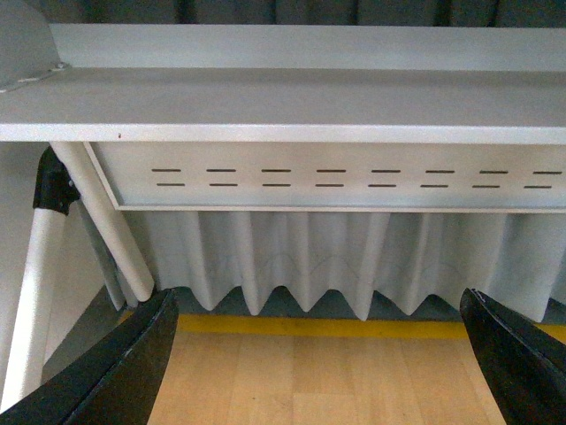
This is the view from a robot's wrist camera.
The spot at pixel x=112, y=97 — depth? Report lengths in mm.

Roughly 470 mm.

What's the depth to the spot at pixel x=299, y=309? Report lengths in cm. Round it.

Roughly 83 cm.

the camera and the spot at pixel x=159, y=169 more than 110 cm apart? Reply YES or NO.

NO.

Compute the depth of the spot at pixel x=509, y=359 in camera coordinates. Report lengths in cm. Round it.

Roughly 8 cm.

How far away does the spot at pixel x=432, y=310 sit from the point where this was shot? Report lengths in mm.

Roughly 810 mm.

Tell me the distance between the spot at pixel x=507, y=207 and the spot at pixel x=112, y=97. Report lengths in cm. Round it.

Roughly 65 cm.

